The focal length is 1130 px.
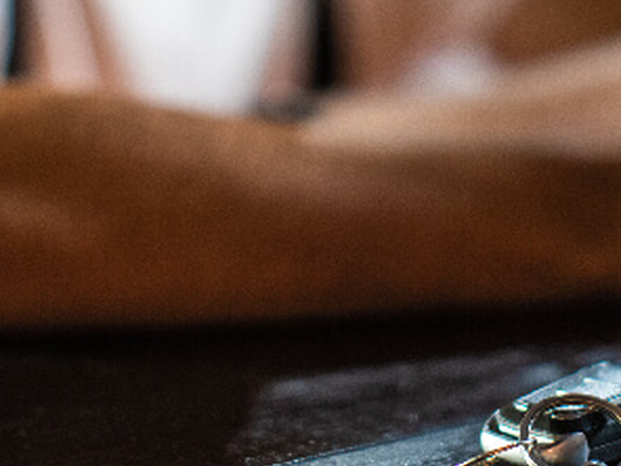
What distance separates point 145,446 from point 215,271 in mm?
241

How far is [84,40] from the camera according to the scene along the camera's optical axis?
1412 mm

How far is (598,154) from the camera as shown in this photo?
79 cm

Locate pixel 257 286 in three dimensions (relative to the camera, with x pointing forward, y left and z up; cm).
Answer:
(73, 3, -3)

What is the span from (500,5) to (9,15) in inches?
26.3

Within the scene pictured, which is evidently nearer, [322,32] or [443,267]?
[443,267]

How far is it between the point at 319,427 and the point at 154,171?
257 mm

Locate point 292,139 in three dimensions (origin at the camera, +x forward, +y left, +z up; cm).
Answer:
(75, 1, 6)

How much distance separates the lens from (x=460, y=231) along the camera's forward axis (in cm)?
76

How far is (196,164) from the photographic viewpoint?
2.36ft

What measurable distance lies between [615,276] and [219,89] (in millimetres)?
899

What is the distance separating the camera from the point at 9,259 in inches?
27.3

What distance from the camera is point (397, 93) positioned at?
5.22 feet

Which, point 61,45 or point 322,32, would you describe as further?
point 322,32

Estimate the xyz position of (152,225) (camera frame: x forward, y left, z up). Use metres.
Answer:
(0.71, 0.10, 0.00)

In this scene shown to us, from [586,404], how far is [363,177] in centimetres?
37

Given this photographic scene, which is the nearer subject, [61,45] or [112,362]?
[112,362]

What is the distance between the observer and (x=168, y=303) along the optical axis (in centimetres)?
72

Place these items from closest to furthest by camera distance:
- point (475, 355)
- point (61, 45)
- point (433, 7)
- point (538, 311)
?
point (475, 355) → point (538, 311) → point (61, 45) → point (433, 7)

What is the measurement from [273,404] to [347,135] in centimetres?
27

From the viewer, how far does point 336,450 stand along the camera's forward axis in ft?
1.55

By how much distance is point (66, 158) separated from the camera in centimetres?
70

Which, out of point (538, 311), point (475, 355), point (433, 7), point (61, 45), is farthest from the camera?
point (433, 7)
